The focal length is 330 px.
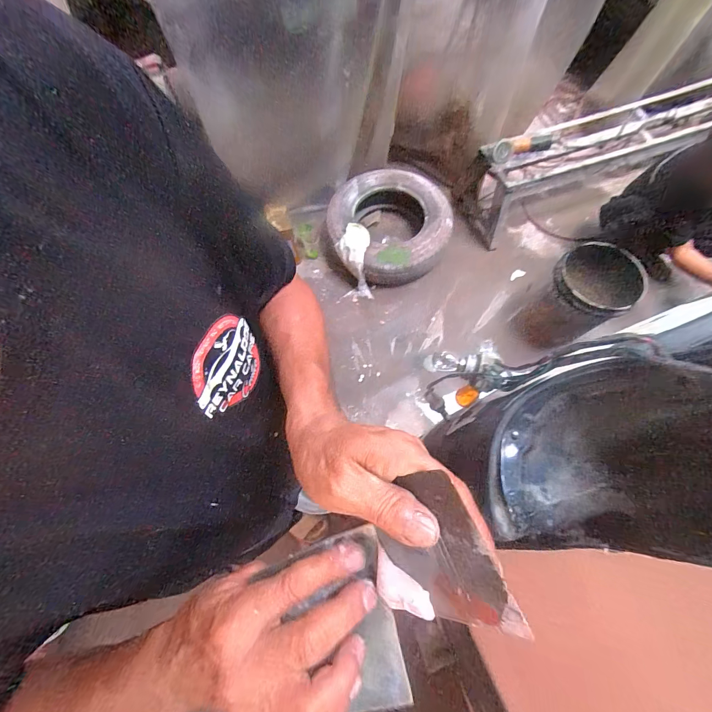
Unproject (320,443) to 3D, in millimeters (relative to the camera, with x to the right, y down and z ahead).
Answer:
(-24, 59, 220)

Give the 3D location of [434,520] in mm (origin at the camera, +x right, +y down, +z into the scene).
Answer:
(45, 95, 187)

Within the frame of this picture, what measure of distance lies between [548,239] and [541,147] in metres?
0.457

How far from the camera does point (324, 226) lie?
5.067 feet

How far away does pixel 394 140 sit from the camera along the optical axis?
1.938 m

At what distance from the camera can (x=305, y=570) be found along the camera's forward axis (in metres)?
0.207

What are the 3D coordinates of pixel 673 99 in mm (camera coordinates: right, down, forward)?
(1797, -1455, 1844)

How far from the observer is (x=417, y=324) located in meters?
1.570

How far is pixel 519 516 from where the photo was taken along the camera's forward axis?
0.258 m

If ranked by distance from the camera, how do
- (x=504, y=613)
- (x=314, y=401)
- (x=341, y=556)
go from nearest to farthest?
(x=504, y=613) < (x=341, y=556) < (x=314, y=401)

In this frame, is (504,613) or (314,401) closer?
(504,613)

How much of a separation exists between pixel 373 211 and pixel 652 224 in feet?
4.552

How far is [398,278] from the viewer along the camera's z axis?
1.567 m

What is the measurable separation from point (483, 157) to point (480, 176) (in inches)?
4.57

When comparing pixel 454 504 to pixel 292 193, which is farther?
pixel 292 193

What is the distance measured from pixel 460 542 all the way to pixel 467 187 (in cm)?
209.9

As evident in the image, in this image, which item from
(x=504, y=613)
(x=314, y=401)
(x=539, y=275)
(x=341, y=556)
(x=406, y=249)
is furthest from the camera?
(x=539, y=275)

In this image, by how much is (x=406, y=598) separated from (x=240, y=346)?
0.216 m

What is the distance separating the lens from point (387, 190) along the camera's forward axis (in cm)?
173.3

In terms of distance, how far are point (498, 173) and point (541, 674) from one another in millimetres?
1872

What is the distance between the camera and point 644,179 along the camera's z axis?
1.523 metres

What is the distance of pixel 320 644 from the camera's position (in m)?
0.184

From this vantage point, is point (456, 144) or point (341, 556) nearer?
point (341, 556)
